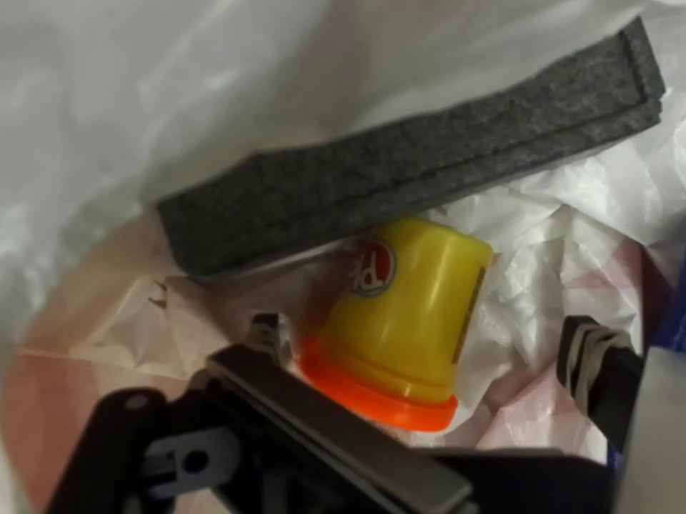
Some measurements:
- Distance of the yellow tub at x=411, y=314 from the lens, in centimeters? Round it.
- The camera is 15 cm from the yellow tub at x=411, y=314.
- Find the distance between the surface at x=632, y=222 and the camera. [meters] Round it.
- 0.17 m.
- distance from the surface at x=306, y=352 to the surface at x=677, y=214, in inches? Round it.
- approx 5 in
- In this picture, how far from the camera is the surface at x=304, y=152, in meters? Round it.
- 0.13 m, roughly.
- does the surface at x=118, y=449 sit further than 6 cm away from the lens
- Yes
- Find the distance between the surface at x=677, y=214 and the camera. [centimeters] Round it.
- Somewhere near 17 cm.
